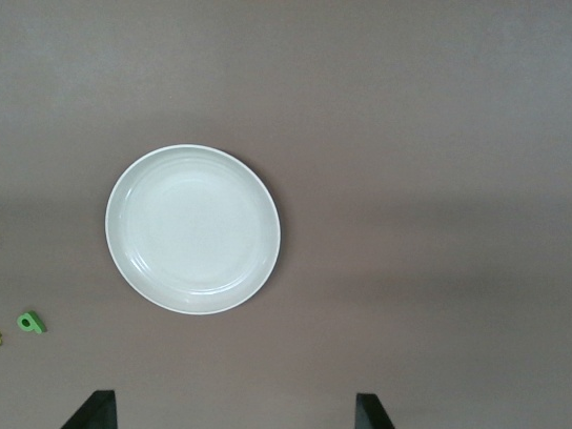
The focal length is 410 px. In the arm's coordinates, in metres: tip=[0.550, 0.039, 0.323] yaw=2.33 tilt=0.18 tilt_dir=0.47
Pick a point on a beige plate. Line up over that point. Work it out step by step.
Beige plate: at (192, 230)
Going straight down, the gripper lands at: (268, 228)
Offset right in the picture: about -0.090 m
Offset up in the picture: about -0.007 m
Picture right, in the arm's axes = (cos(yaw), sin(yaw)) = (cos(2.33), sin(2.33)) = (-0.688, 0.725)
Picture up, in the arm's axes = (-sin(yaw), cos(yaw)) = (-0.725, -0.688)
Move = offset right * picture right + offset up * picture up = -0.090 * (-0.688, 0.725) + (-0.007) * (-0.725, -0.688) = (0.067, -0.060) m
Goal = tip + move = (0.550, 0.039) + (0.067, -0.060) = (0.617, -0.021) m
Length of the move = sqrt(0.067^2 + (-0.060)^2) = 0.090 m
Already lined up (within 0.02 m)? 0.090 >= 0.02, so no
